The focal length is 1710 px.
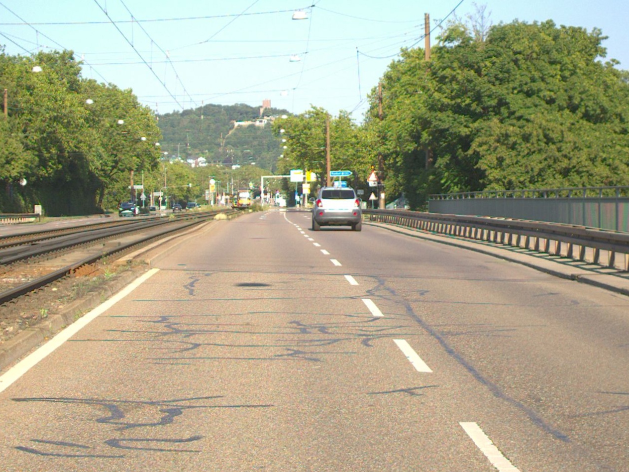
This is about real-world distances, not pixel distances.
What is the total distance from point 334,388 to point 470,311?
773cm

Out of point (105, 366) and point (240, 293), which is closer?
point (105, 366)

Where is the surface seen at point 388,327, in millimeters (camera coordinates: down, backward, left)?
(991, -18705, -809)

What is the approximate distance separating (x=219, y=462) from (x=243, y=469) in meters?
0.32

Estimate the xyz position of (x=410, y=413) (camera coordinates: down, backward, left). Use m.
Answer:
(1.22, -11.84, -0.66)

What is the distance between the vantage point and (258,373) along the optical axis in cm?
1409

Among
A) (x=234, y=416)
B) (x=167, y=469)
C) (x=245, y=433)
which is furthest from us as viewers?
(x=234, y=416)

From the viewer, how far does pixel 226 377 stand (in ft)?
45.5

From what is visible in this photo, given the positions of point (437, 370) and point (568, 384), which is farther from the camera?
point (437, 370)

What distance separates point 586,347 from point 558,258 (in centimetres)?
1633

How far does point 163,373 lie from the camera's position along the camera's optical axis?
1427 cm

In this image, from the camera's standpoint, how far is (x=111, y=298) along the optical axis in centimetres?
2207

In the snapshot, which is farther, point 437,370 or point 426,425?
point 437,370

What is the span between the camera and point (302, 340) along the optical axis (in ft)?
56.2

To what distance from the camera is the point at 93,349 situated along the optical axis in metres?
16.1

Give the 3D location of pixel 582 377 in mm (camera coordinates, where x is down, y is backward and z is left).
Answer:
(1148, -14027, -2197)

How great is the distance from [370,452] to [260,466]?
0.80 m

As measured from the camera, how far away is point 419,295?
932 inches

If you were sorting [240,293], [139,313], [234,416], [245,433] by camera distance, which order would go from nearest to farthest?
[245,433]
[234,416]
[139,313]
[240,293]

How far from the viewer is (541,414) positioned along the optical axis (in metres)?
11.8

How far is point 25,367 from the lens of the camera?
47.7ft

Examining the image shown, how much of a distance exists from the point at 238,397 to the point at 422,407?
4.61 feet

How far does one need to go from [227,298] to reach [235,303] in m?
1.07
